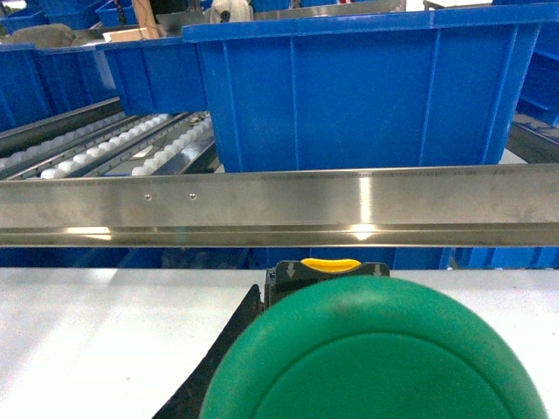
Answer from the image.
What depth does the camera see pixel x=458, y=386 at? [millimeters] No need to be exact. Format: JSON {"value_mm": 65}
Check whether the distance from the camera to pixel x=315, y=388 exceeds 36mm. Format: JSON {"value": true}
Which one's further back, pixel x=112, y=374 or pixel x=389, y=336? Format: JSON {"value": "pixel x=112, y=374"}
